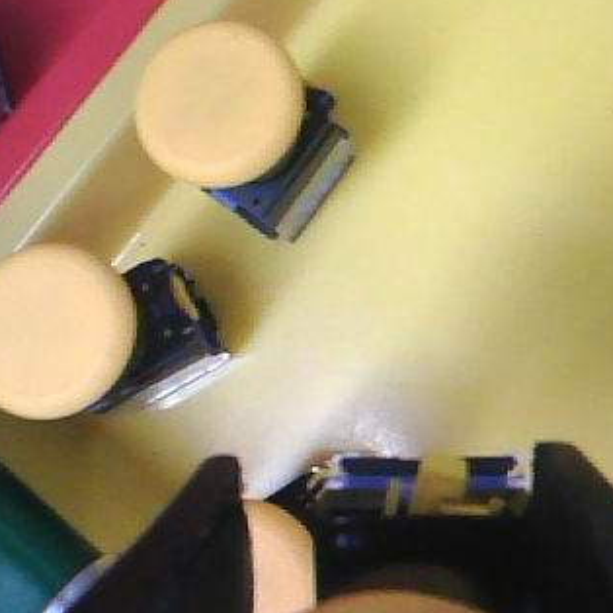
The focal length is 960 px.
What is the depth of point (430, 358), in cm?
27.8
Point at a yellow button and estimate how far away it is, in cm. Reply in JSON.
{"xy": [219, 104], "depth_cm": 21.5}
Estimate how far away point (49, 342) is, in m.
0.211
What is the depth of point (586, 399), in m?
0.270
